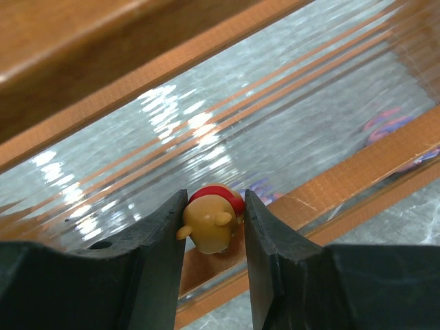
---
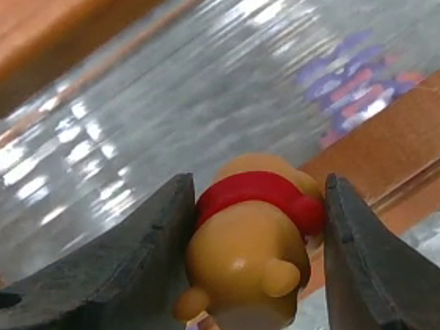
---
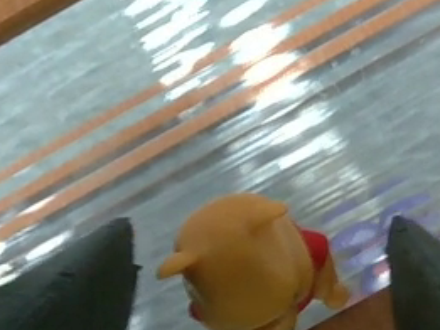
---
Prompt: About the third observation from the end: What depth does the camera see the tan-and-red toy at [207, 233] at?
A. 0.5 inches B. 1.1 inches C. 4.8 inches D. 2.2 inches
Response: C. 4.8 inches

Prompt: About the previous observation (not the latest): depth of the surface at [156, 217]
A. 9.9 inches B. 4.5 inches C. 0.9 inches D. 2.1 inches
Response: B. 4.5 inches

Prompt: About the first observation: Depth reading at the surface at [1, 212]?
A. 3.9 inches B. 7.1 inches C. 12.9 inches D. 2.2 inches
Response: C. 12.9 inches

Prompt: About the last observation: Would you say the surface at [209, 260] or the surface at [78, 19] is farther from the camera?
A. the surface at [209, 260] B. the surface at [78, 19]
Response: B. the surface at [78, 19]

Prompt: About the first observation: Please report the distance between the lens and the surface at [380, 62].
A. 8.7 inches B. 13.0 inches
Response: B. 13.0 inches

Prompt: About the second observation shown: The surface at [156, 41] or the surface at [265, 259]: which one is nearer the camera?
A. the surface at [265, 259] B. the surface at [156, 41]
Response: A. the surface at [265, 259]

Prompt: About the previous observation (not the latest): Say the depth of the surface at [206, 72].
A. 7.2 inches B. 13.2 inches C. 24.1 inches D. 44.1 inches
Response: B. 13.2 inches

